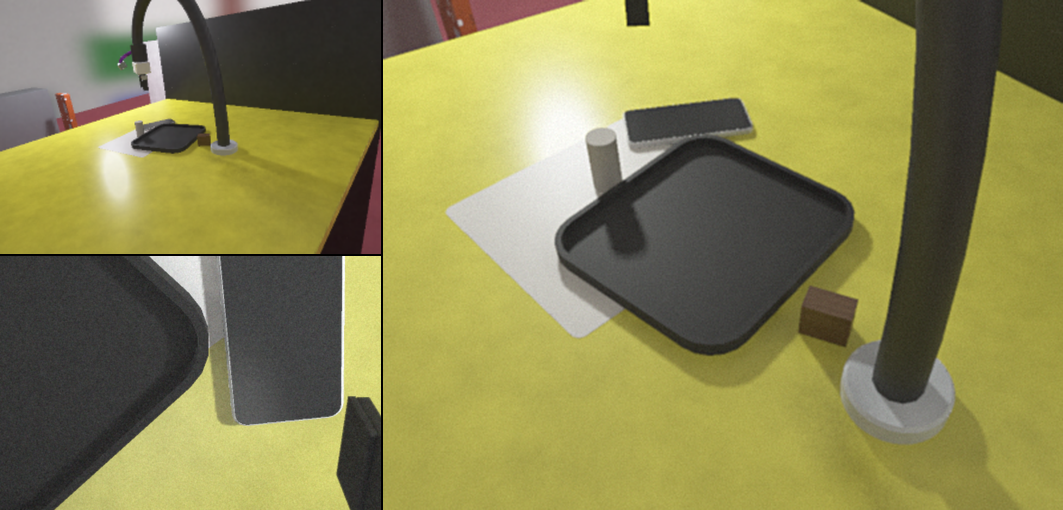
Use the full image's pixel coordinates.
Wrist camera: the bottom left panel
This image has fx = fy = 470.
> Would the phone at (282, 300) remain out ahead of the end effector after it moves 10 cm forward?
Yes
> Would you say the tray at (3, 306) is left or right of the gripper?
Left.
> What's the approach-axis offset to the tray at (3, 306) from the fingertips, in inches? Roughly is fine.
7 in or so.
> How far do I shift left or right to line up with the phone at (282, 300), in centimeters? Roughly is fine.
Around 6 cm to the right.
